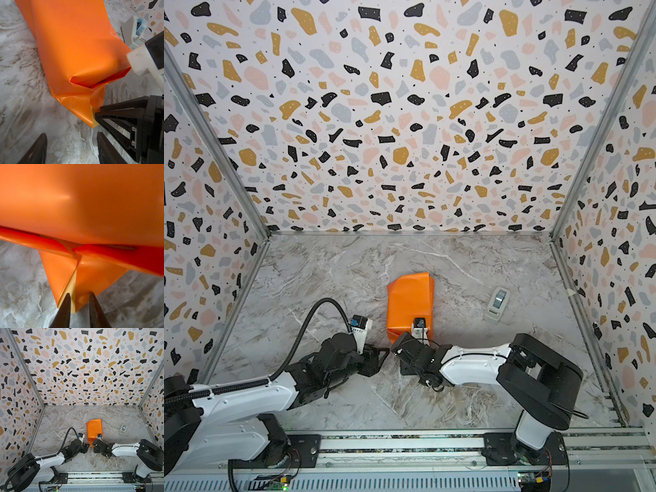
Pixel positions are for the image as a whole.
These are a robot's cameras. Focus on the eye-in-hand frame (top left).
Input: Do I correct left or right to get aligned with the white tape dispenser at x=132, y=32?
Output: Should be right.
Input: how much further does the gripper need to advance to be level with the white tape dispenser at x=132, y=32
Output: I'd say 28.6 centimeters.
